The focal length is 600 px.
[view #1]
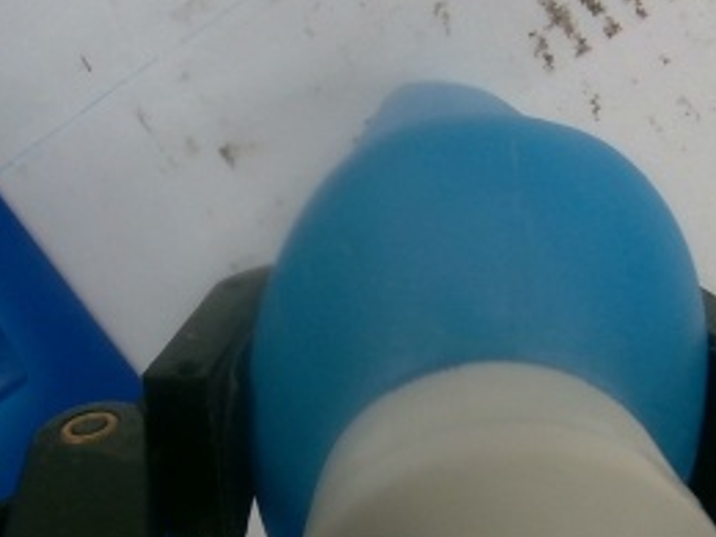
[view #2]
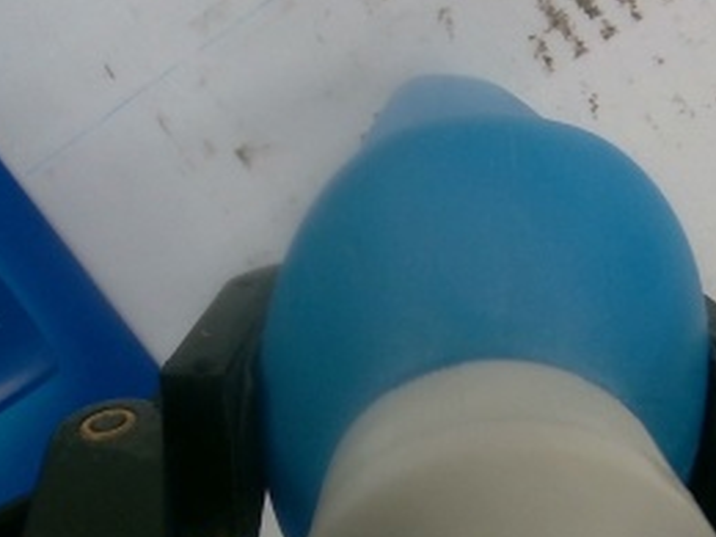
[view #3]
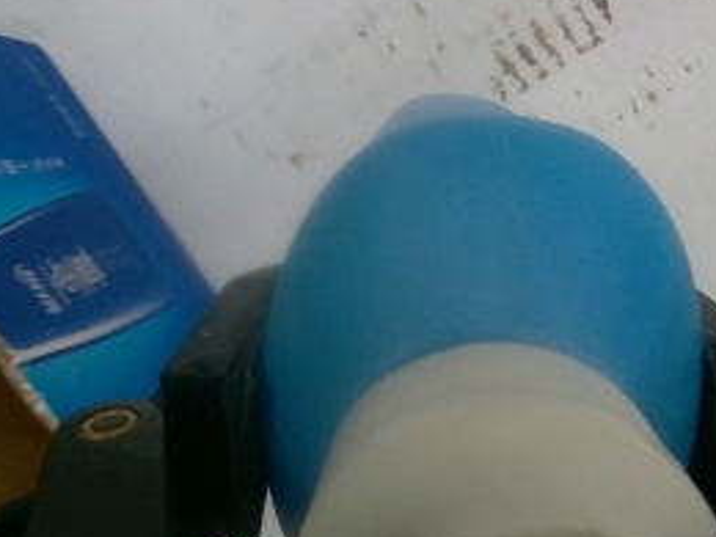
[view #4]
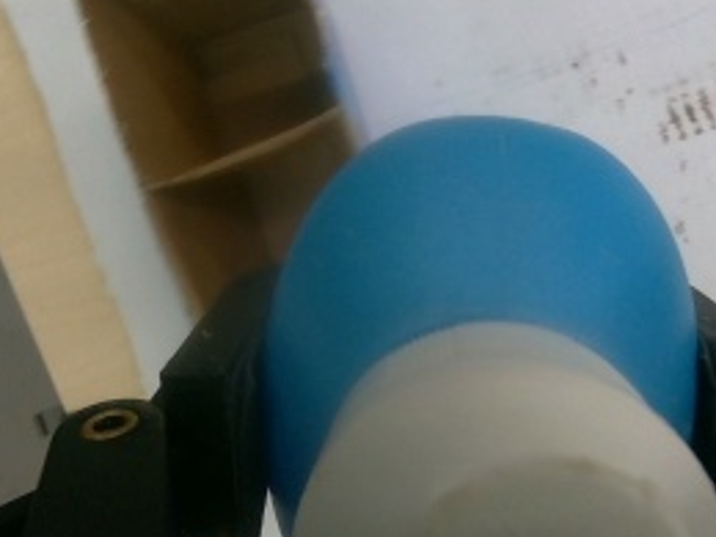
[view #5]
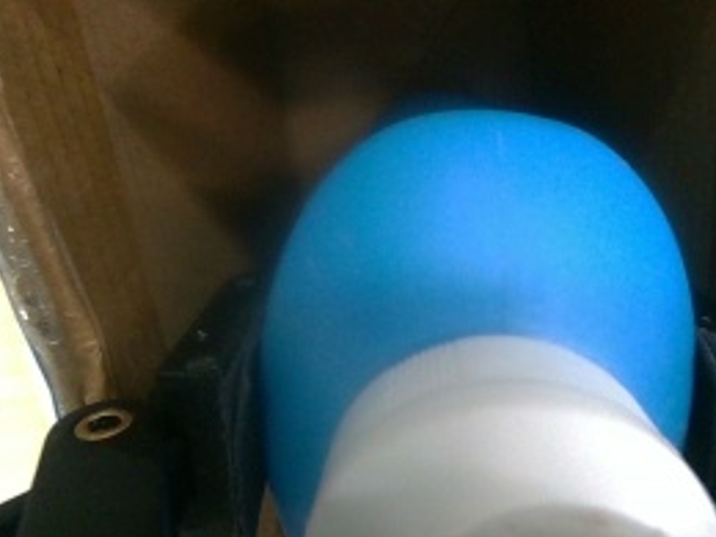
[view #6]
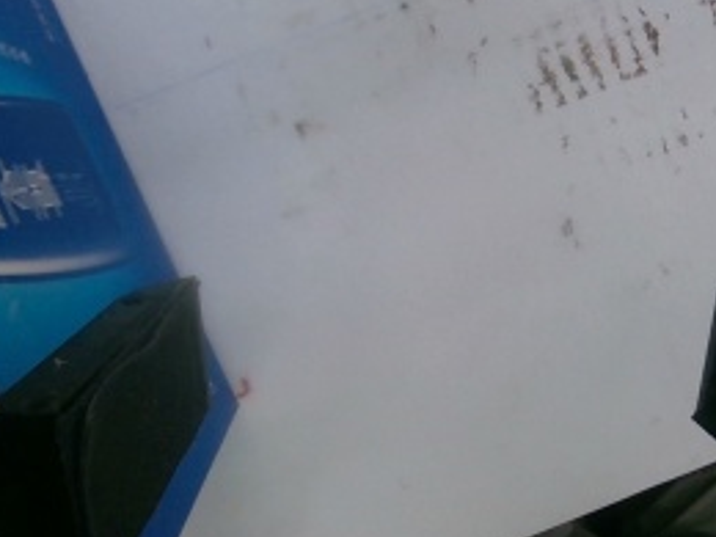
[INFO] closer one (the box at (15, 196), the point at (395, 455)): box at (15, 196)
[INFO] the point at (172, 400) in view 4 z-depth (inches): 3.0
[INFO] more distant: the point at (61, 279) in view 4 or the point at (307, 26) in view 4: point at (61, 279) in view 4
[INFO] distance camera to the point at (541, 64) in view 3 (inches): 12.3
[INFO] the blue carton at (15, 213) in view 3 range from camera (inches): 9.4
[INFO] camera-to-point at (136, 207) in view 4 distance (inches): 17.8
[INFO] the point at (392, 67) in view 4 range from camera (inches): 16.3
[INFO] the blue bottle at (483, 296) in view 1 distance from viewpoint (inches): 2.7
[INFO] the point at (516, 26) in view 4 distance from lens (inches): 15.8
